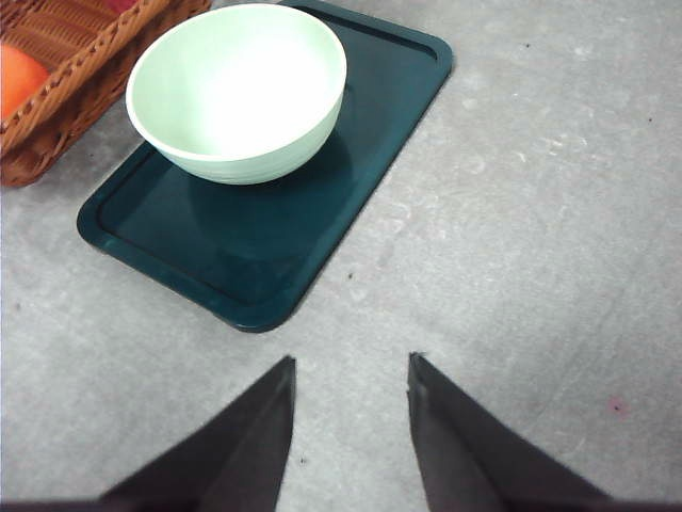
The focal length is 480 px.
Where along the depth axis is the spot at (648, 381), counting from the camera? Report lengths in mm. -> 255mm
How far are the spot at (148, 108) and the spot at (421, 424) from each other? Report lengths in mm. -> 266mm
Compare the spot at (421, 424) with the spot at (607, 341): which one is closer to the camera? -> The spot at (421, 424)
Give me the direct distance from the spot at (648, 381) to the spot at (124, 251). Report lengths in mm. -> 310mm
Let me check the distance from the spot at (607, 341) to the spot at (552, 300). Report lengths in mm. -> 35mm
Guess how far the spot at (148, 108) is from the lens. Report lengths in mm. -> 295mm
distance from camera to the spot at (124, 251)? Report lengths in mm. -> 303mm
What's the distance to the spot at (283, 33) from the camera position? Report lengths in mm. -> 329mm
